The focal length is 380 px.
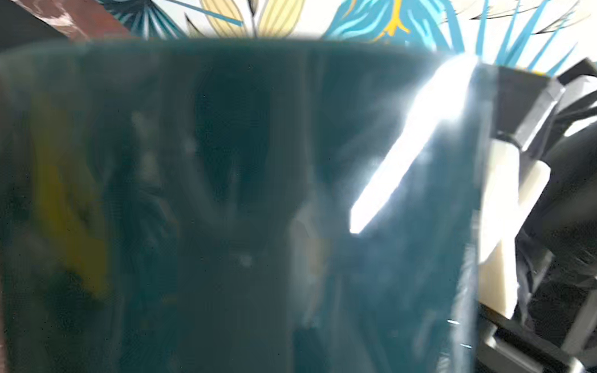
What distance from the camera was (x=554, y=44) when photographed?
707mm

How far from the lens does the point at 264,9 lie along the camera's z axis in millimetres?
702

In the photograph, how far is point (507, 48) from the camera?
0.71 meters

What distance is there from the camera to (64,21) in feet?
1.85

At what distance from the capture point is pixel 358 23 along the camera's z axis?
0.70 metres

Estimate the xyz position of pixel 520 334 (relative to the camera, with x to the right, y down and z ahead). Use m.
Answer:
(0.077, 0.049, 0.155)

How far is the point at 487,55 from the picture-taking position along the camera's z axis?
0.72 metres

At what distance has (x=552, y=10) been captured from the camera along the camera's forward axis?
677 mm

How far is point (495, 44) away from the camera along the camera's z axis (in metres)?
0.71

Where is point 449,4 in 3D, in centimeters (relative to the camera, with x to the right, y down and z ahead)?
(23.8, -28.1, 67.9)

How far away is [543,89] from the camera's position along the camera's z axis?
0.11m

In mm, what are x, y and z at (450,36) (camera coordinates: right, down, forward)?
(249, -240, 708)
